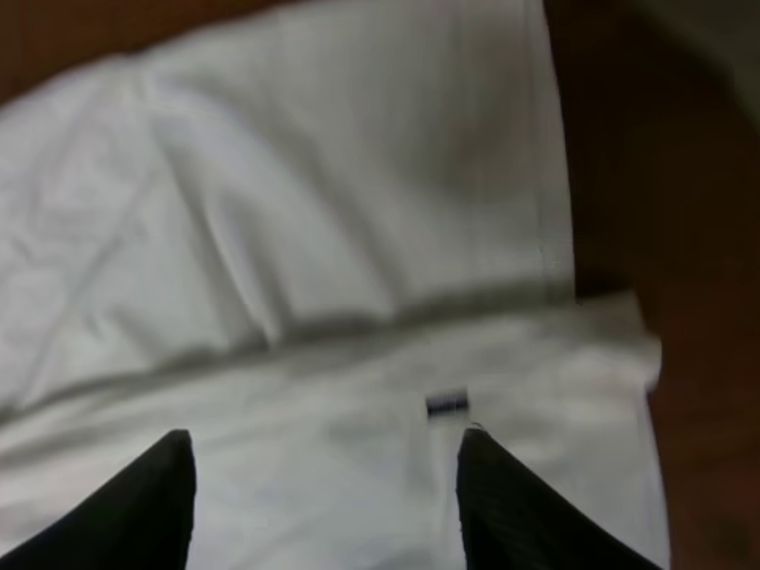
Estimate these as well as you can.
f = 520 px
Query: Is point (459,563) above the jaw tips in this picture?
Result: No.
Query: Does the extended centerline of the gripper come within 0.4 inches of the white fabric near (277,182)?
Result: No.
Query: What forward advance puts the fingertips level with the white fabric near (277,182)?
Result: 0.158 meters.
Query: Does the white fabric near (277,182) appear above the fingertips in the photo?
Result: Yes.
